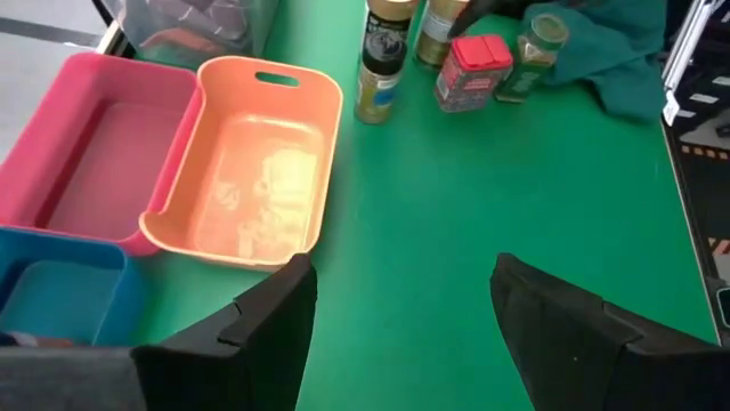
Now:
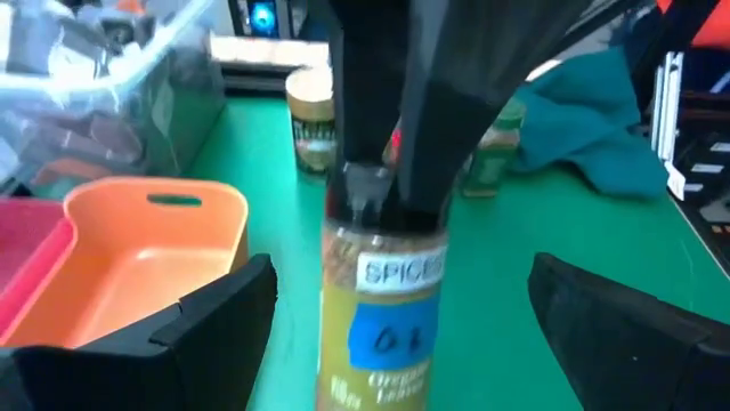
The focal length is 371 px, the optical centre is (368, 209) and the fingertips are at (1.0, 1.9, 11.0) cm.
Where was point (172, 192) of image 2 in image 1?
[276, 72]
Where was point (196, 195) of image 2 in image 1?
[295, 77]
